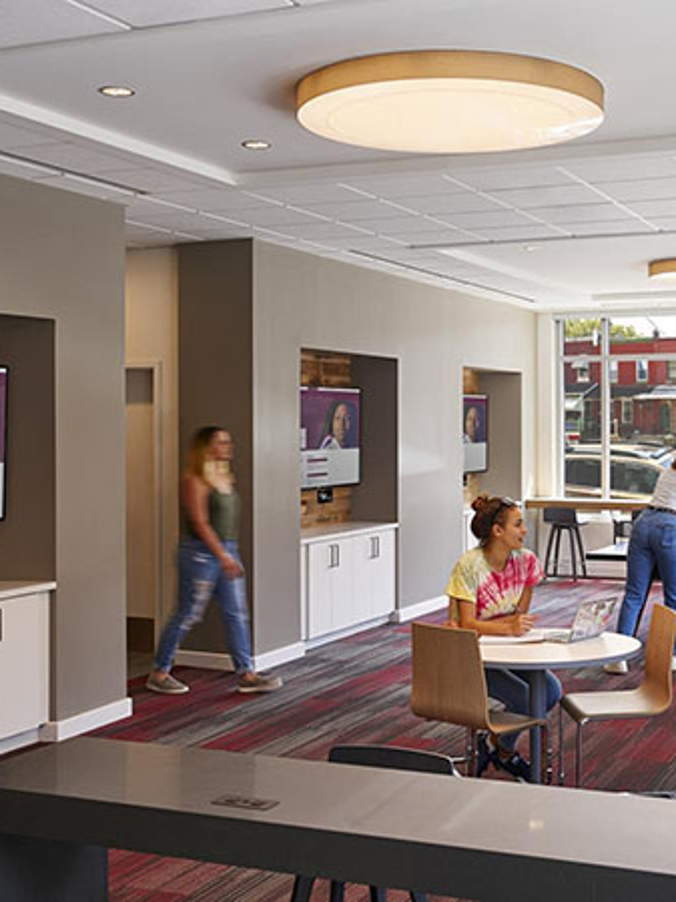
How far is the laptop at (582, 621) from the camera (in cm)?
543.4
